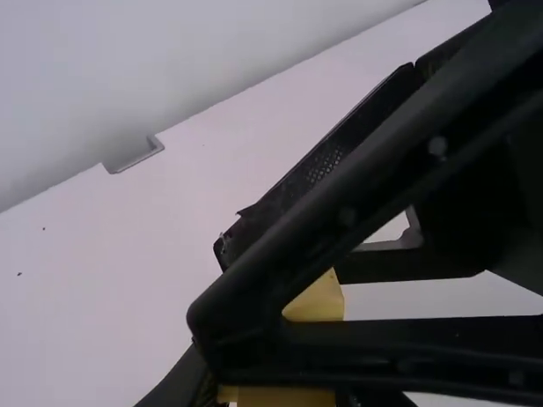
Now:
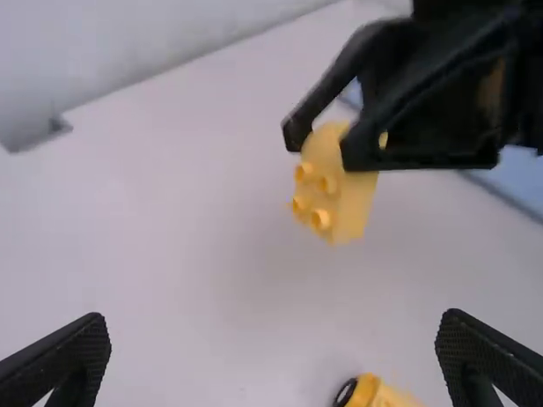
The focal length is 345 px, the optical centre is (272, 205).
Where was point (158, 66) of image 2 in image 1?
[253, 80]
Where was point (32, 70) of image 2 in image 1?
[131, 95]
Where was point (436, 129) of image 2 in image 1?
moved
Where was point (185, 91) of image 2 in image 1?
[276, 102]
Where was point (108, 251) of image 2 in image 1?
[177, 275]
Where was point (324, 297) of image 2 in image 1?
hidden
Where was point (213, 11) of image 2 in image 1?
[309, 15]
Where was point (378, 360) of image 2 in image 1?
out of view
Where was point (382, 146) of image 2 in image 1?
moved
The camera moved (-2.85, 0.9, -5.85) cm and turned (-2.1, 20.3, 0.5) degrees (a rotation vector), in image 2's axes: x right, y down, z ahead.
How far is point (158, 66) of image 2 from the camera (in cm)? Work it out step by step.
Match in image 1: (253, 80)
Lens distortion: small
Without the rotation = (253, 80) rotated by (2.1, -20.3, -0.5) degrees = (120, 54)
Shift in x = 120 - 158 = -38 px
Pixels from centre = 120 - 272 = -152 px
Depth = (focal length * move right - pixels from centre * move ahead) / shift = (345 * (-2.85) - (-152) * (-5.85)) / (-38) = (-983.25 - 889.2) / (-38) = -1872.45 / (-38) = 49.3 cm
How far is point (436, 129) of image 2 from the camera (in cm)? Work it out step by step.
Match in image 1: it moved, so can't triangulate
Depth by eye: about 16.2 cm
